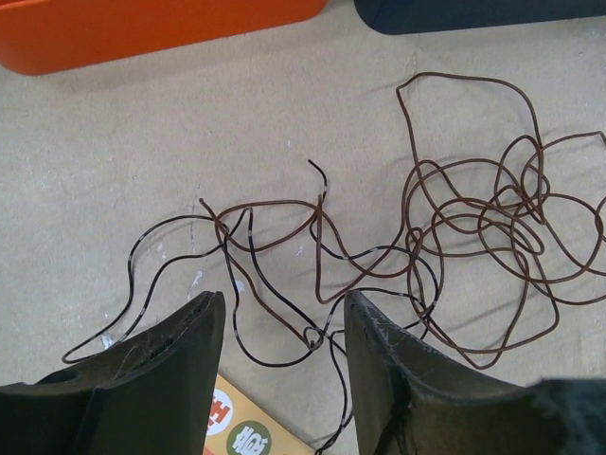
- Which way does the orange bin at column 43, row 37 travel if it's shoved inward, toward the photo's middle, left or right?
- right
- Looking at a transparency of this image from its reverse side, is the orange bin at column 43, row 37 to the left or right?
- right
